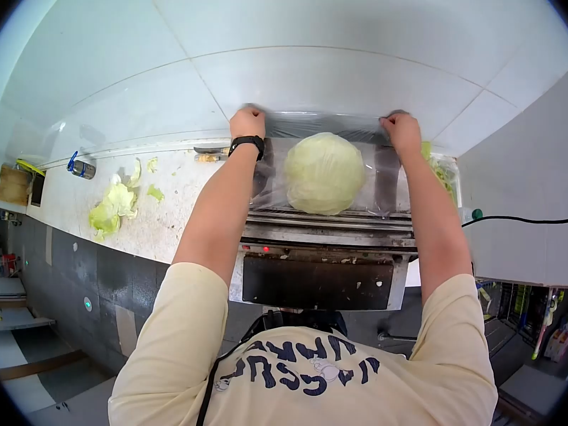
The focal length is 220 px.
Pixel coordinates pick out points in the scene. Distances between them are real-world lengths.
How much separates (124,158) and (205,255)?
0.88m

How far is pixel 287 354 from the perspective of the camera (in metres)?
0.30

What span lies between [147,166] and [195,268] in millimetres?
738

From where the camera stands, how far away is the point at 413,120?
0.39 meters

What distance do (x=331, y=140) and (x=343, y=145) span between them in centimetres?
2.6

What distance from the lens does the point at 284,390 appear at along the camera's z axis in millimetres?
199

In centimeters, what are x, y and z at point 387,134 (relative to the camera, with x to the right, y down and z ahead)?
(24.4, -18.3, 45.2)

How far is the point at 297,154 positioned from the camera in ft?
1.37

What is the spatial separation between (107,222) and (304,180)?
2.987 ft

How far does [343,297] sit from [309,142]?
385 millimetres

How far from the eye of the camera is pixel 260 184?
1.718 ft

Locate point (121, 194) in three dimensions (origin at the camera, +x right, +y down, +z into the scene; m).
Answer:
(-0.698, -0.074, 0.749)

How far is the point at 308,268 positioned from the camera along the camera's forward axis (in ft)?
1.74

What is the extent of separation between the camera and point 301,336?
0.34m

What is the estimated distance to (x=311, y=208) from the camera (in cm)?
43.6

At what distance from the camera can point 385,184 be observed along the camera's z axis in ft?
1.58

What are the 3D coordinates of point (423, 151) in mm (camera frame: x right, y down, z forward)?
(417, -182, 536)

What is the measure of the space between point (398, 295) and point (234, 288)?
1.490ft
